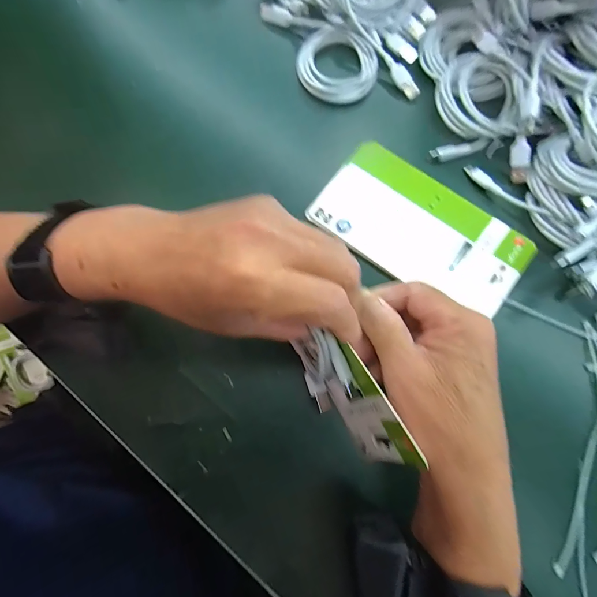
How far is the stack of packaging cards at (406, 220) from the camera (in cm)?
32.5
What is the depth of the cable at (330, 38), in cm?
36.5
